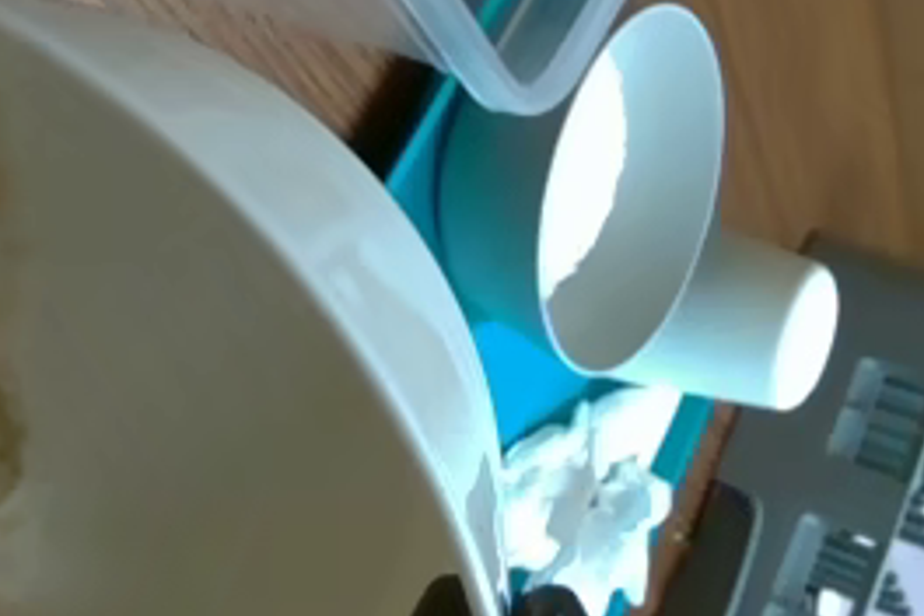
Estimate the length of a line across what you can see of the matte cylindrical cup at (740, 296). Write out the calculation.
Physical size ~ 6.0 cm
Edge pixels: (712, 396), (756, 241)
Size in the image = sqrt((756 - 712)**2 + (396 - 241)**2) = 161 px
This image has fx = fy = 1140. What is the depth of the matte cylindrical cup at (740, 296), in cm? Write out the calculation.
Depth = focal length * physical size / size in the image = 1140 * 6.0 / 161 = 42.5 cm
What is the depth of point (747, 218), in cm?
59.3
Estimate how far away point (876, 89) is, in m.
0.73
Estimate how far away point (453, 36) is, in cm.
18.0
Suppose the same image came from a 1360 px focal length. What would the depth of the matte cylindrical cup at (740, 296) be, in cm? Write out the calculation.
Depth = focal length * physical size / size in the image = 1360 * 6.0 / 161 = 50.7 cm
